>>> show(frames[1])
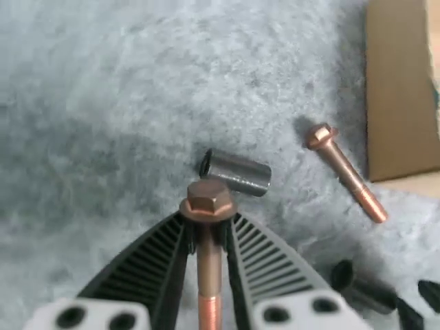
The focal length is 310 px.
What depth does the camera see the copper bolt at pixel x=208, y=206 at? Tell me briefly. It's roughly 10.6 centimetres from the lens.
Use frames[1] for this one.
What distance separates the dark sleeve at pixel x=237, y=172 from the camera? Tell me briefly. Estimated at 15.9 centimetres.
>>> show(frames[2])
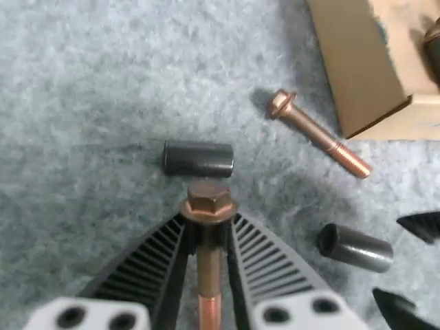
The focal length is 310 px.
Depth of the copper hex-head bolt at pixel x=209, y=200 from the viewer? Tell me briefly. Roughly 10.4 centimetres.
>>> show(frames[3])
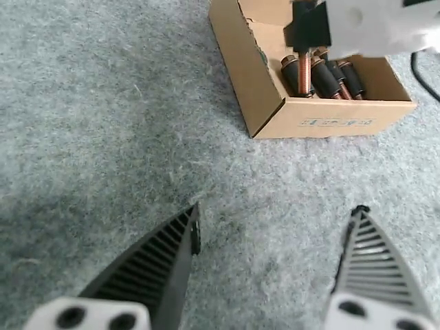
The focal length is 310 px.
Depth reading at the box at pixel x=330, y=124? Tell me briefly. About 26.2 centimetres from the camera.
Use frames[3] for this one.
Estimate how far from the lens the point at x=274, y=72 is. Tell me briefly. Somewhere near 30.7 centimetres.
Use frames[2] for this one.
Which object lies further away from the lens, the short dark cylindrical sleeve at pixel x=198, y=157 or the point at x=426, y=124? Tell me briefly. The farther one is the point at x=426, y=124.
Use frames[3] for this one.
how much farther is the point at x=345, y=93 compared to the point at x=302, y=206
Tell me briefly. My estimate is 7.4 centimetres.
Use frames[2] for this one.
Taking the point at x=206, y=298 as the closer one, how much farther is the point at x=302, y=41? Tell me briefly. Looks like 9.2 centimetres.
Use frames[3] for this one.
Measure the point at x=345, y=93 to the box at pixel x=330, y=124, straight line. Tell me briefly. Just about 7.5 centimetres.
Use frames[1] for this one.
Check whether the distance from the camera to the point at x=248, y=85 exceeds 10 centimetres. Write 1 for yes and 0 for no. 1
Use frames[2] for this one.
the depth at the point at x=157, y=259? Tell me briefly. 9.6 centimetres.
